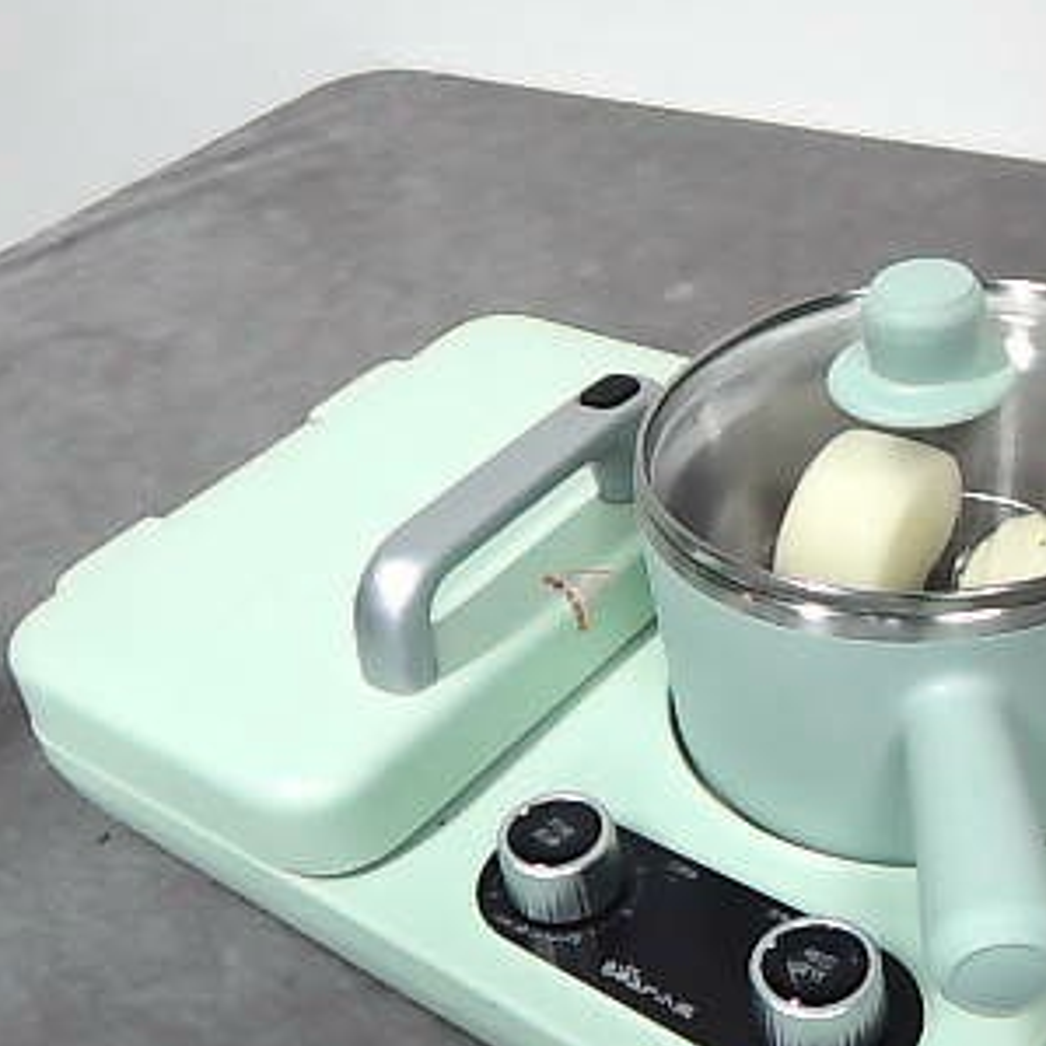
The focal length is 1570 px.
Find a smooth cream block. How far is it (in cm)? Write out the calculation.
Location: (872, 512)
Opposite edges: (796, 496), (954, 528)
Apparent size = sqrt((954 - 796)**2 + (528 - 496)**2) = 161 px
True size ~ 4.7 cm
Depth = focal length * true size / apparent size = 1570 * 4.7 / 161 = 45.8 cm
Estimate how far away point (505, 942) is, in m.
0.430
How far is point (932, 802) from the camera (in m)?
0.364
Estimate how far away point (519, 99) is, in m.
1.055
